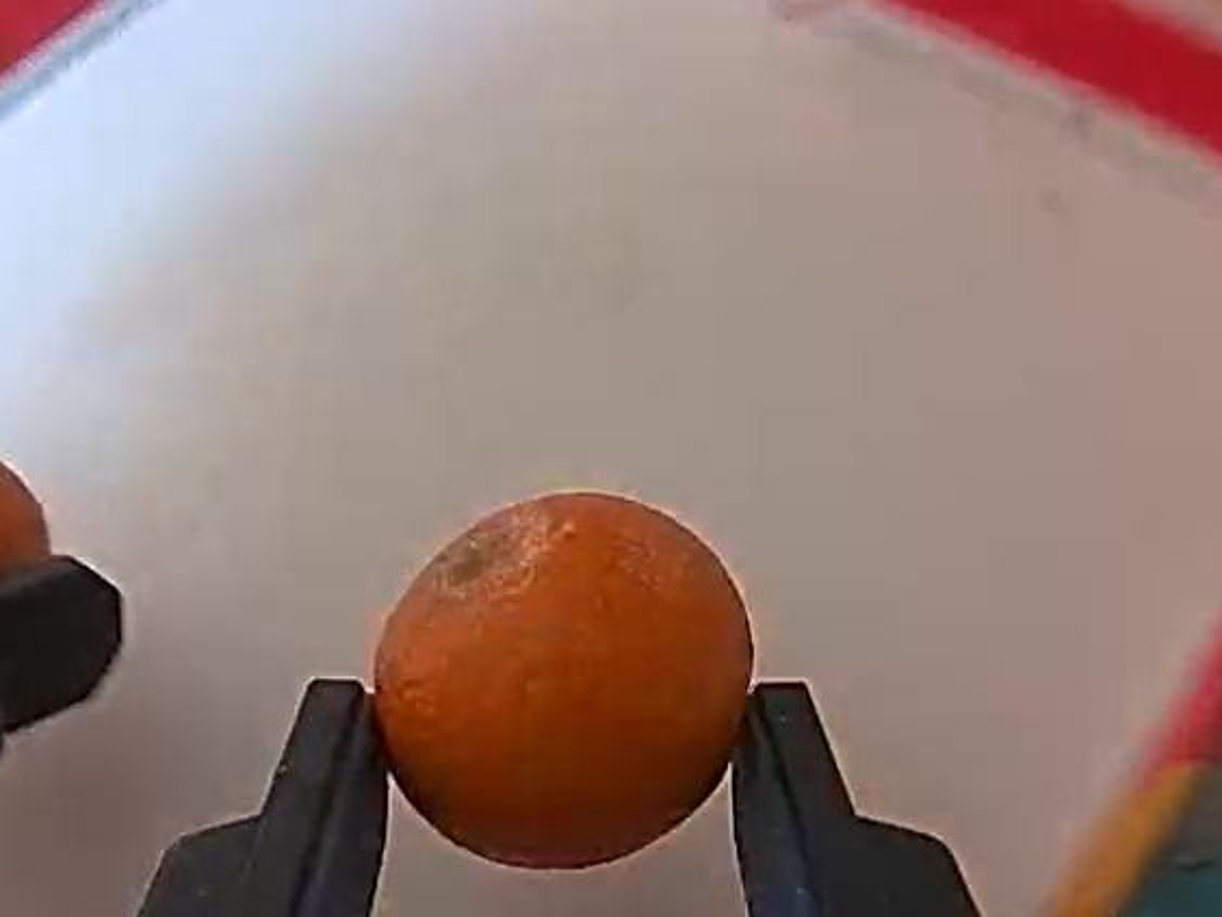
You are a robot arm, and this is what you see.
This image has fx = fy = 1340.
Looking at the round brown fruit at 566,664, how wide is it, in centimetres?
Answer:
around 3.2 centimetres
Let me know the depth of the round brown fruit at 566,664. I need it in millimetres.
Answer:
around 104 millimetres
